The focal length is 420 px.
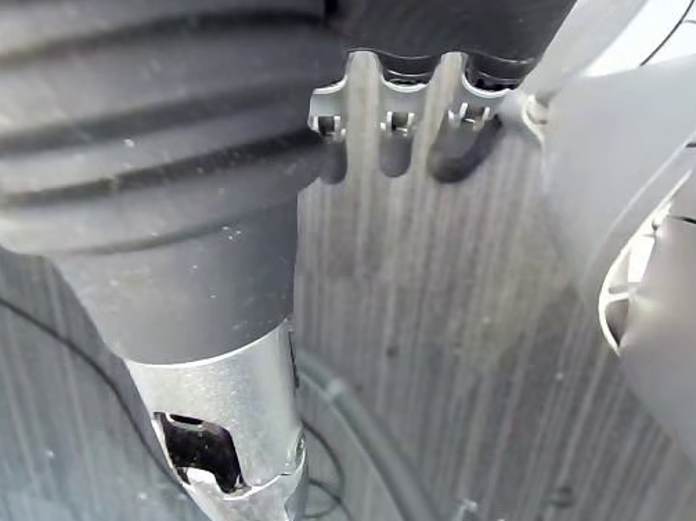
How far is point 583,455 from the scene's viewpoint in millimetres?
733

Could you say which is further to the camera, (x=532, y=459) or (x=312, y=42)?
(x=532, y=459)

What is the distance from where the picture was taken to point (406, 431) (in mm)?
776

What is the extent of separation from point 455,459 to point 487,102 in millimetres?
770

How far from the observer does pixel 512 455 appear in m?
0.755

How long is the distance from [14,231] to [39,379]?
1.028 meters

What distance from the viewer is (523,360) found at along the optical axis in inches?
27.44

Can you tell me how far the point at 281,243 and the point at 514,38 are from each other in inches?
2.54

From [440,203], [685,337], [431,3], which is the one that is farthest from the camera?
[440,203]

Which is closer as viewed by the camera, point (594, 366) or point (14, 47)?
point (14, 47)

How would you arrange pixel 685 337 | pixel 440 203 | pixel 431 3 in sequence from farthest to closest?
pixel 440 203, pixel 685 337, pixel 431 3

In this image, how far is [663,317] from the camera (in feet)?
0.529

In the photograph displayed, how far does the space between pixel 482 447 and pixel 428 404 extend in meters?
0.131

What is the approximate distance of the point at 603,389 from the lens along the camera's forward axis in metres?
0.690

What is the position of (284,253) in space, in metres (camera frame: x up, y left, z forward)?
(0.001, 0.010, 0.065)

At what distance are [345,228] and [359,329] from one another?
0.181m

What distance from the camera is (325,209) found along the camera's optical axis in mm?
673

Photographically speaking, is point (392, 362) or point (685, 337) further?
point (392, 362)

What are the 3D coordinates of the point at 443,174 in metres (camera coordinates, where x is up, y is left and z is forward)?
(0.128, -0.142, 0.629)

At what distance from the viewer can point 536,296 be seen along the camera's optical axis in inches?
26.05

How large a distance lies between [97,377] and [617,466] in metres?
0.986

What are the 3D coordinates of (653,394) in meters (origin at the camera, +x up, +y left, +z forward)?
(-0.055, -0.125, 0.170)

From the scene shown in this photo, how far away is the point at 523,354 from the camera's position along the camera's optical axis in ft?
2.274
